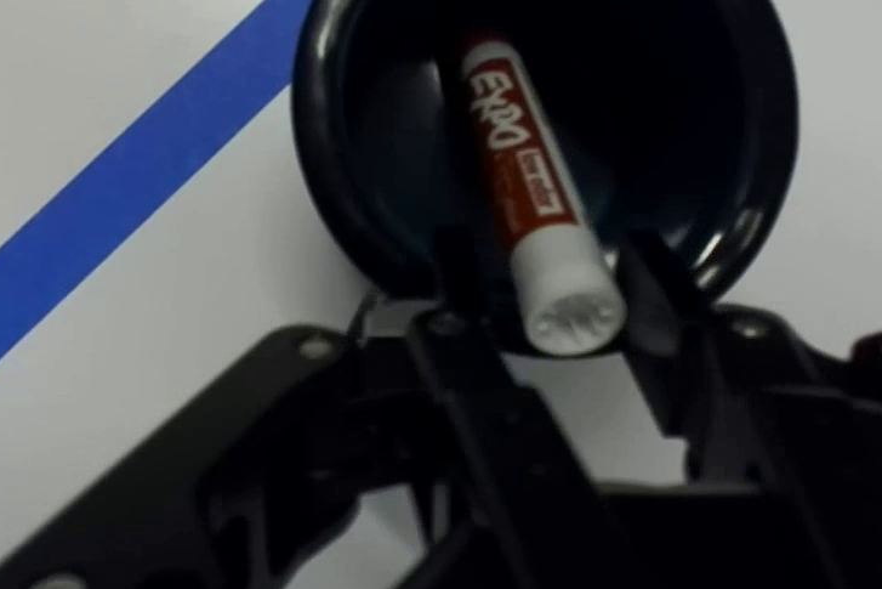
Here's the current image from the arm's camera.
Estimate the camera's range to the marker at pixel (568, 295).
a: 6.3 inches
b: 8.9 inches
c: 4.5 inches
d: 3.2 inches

a

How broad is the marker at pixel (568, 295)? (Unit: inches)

0.7 inches

